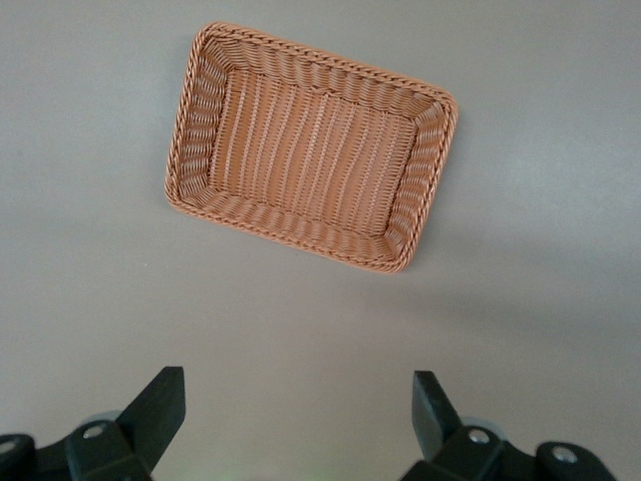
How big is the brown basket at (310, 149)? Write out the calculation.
Real size ≈ 34.3 cm
Opposite edges: (179, 108), (434, 188)
Size in the image = √((434 − 179)² + (188 − 108)²) = 267 px
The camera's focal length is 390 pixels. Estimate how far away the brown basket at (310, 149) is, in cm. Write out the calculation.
Depth = focal length × real size / size in the image = 390 × 34.3 / 267 = 50.1 cm
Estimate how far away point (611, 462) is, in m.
0.62
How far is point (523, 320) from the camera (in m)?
0.58
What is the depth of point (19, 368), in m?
0.64
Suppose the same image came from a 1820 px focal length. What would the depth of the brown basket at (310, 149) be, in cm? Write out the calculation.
Depth = focal length × real size / size in the image = 1820 × 34.3 / 267 = 233.8 cm
